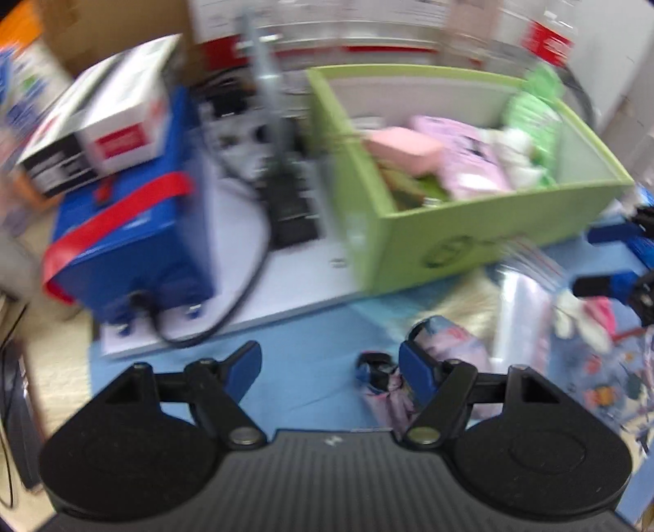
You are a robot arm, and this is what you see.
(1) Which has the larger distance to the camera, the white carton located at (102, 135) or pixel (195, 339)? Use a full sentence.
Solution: Of the pair the white carton located at (102, 135) and pixel (195, 339), the one farther out is pixel (195, 339).
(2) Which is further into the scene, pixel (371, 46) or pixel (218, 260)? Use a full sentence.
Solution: Of pixel (371, 46) and pixel (218, 260), the one sitting further away is pixel (371, 46).
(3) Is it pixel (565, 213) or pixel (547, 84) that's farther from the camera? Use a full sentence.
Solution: Of pixel (565, 213) and pixel (547, 84), the one sitting further away is pixel (547, 84).
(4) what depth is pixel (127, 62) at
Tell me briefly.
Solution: Pixel (127, 62) is at a depth of 6.0 inches.
